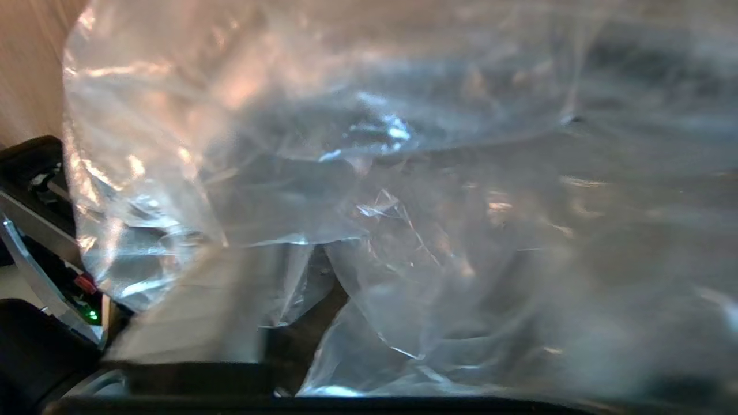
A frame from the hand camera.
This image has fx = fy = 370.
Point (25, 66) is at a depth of 715 millimetres.
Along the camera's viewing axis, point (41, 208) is 383 millimetres out.
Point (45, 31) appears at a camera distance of 604 millimetres.
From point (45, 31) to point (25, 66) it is 176 millimetres.
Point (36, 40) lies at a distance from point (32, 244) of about 374 millimetres.
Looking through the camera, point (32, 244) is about 517 millimetres away.
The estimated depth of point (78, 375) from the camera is 426 millimetres.
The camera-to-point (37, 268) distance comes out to 554 millimetres.
